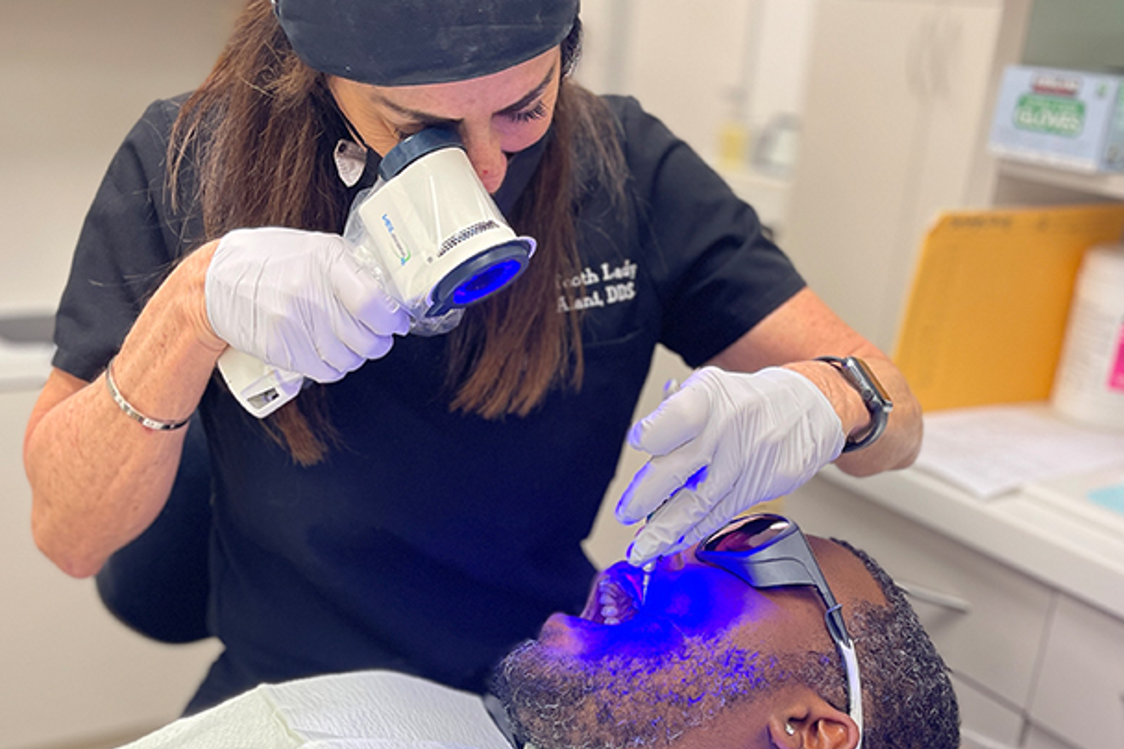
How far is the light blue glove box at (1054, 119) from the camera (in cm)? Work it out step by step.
Edges: (995, 105), (1110, 125)
Actual span ≈ 17.2 cm
Span in the image = √((1110 − 995)² + (125 − 105)²) = 117 px
Focal length ≈ 1090 px
Distance from the camera = focal length × actual span ÷ span in the image = 1090 × 17.2 ÷ 117 = 160.2 cm
